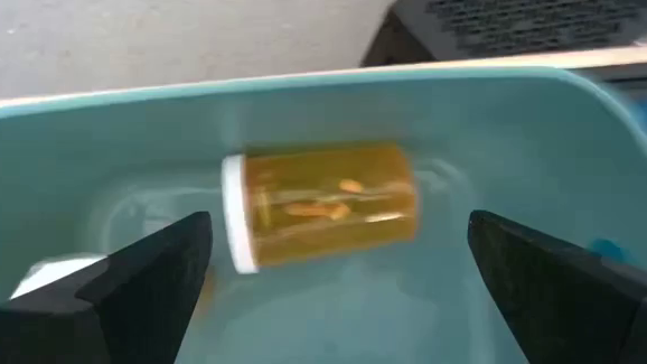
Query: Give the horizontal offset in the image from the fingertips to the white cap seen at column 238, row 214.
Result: 0.033 meters to the left
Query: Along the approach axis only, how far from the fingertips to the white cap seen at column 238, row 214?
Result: 0.009 meters
